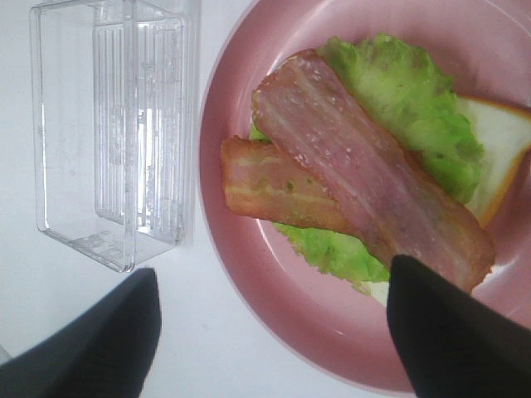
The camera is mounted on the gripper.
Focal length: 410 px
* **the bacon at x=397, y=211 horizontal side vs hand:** right
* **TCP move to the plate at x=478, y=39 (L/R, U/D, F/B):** right 9.1 centimetres, up 6.6 centimetres, forward 8.3 centimetres
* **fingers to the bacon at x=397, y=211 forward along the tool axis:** 5.9 centimetres
